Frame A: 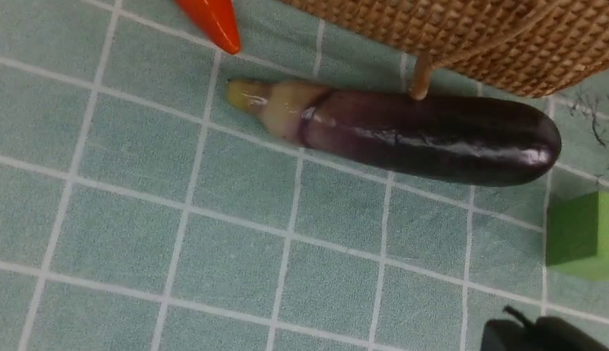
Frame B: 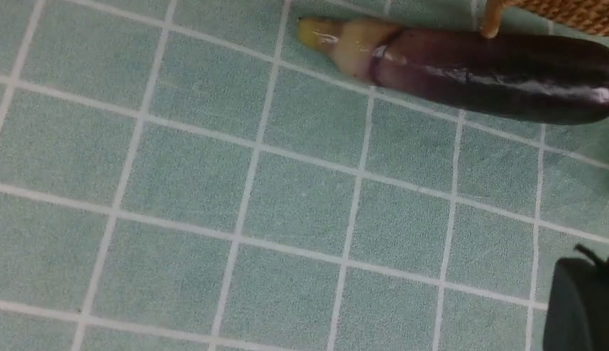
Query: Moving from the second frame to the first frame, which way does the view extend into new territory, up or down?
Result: up
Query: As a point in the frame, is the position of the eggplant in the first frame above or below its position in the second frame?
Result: below
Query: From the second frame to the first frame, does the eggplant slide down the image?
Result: yes
